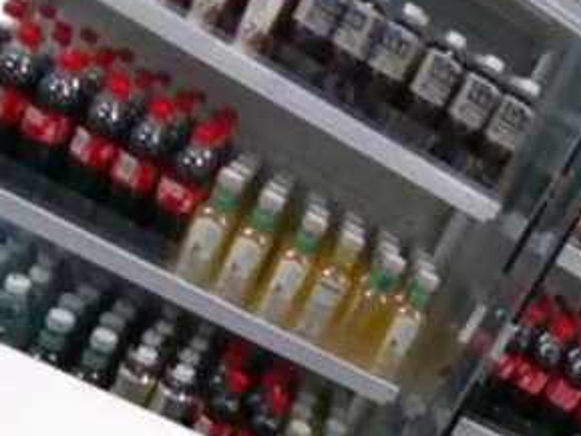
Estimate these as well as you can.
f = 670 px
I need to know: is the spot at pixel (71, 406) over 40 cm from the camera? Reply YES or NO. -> YES
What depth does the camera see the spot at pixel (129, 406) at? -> 55.6 cm
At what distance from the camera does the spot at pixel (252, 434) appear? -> 110.7 cm
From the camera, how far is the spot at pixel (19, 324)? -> 111.8 cm
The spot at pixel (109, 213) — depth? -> 109.3 cm
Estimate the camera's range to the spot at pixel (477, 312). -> 98.1 cm
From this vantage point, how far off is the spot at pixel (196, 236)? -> 108.3 cm
